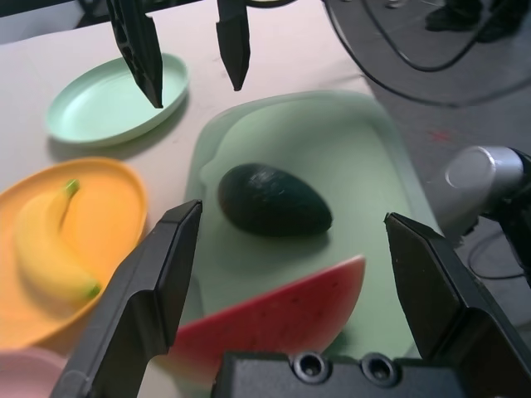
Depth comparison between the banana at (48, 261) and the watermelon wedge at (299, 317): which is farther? the banana
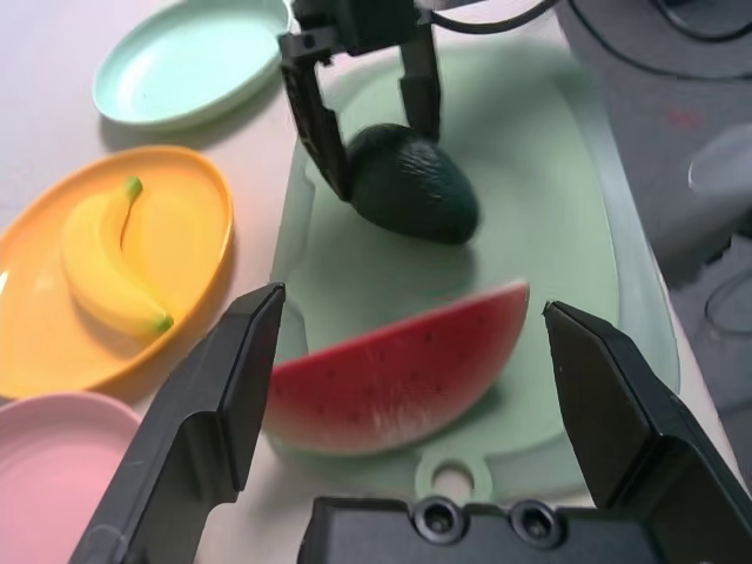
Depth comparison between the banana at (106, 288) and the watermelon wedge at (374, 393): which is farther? the banana
